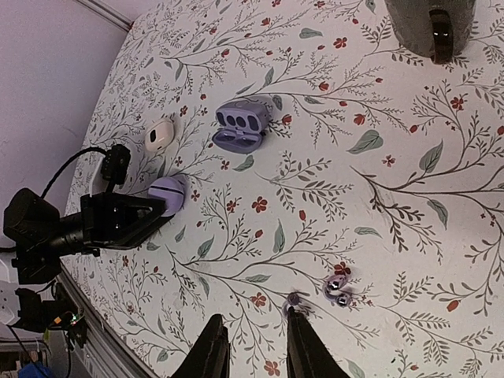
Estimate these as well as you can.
For the mug, what's the left/right correction for the gripper?
[a] right: 126 mm
[b] left: 126 mm
[a]

Please estimate how far the mug lies ahead of the gripper tips along its pointing axis.
[a] 107 mm
[b] 50 mm
[a]

